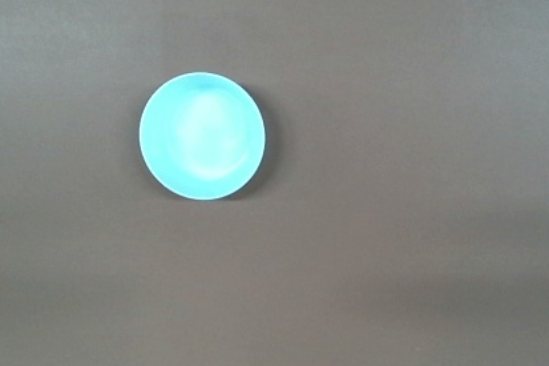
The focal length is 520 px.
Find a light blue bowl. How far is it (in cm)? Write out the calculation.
Pixel: (201, 136)
Edges: (202, 72), (202, 198)
Size in the image = 198 - 72 = 126 px
True size: about 12.1 cm
Distance = focal length * true size / size in the image = 520 * 12.1 / 126 = 49.9 cm
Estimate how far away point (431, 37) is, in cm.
50.1
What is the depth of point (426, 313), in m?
0.56
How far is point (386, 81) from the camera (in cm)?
51.1
